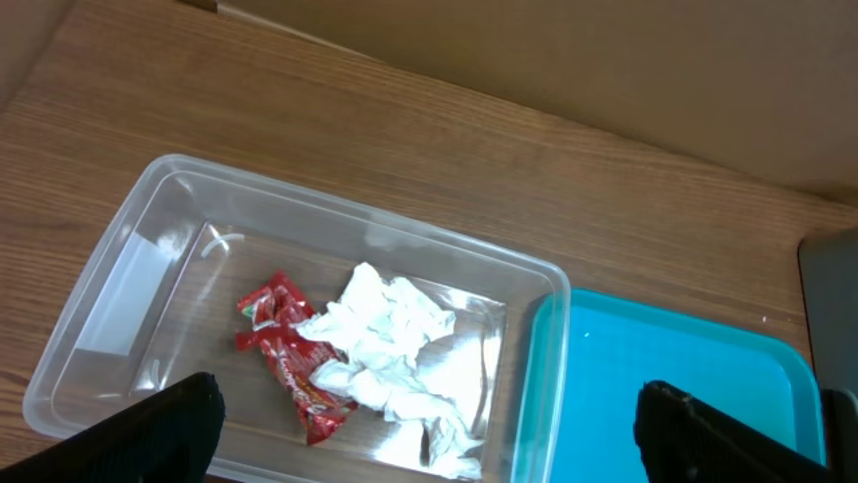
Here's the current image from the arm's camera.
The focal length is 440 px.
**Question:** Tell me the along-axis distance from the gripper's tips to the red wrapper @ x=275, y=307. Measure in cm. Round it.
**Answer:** The forward distance from the fingertips along the approach axis to the red wrapper @ x=275, y=307 is 22cm.

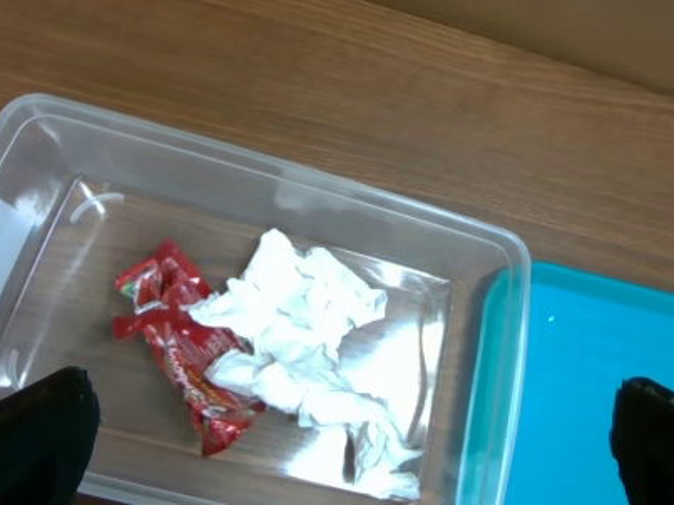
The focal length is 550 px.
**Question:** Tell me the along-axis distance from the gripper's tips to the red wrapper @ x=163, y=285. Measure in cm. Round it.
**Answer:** The forward distance from the fingertips along the approach axis to the red wrapper @ x=163, y=285 is 22cm.

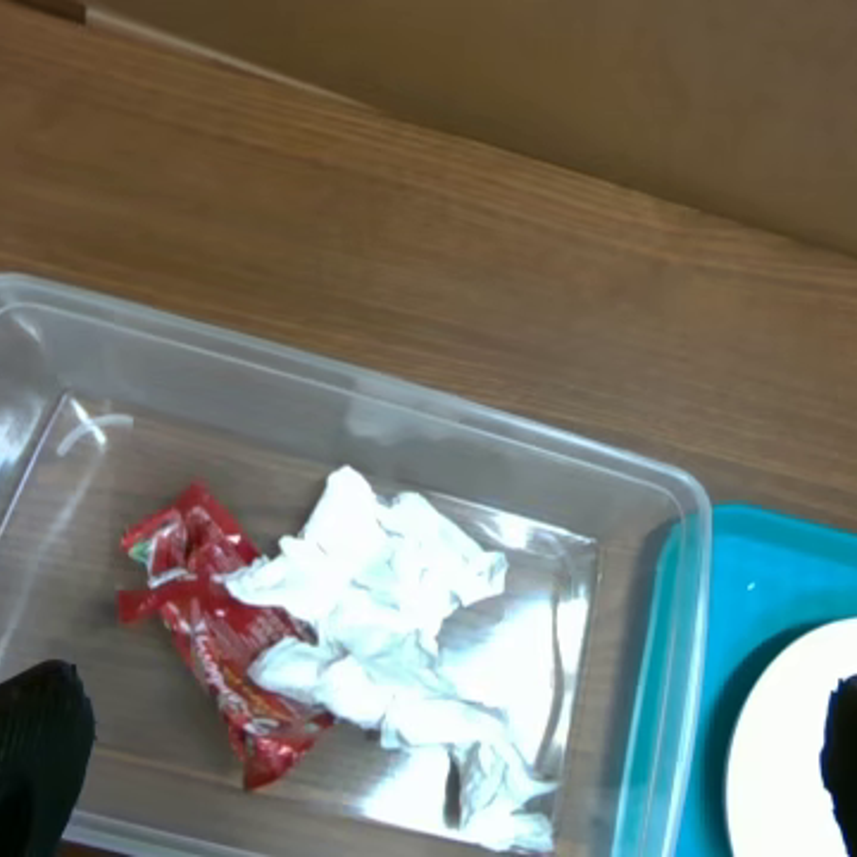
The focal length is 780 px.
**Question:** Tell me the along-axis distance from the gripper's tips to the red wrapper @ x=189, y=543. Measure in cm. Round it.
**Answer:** The forward distance from the fingertips along the approach axis to the red wrapper @ x=189, y=543 is 22cm.

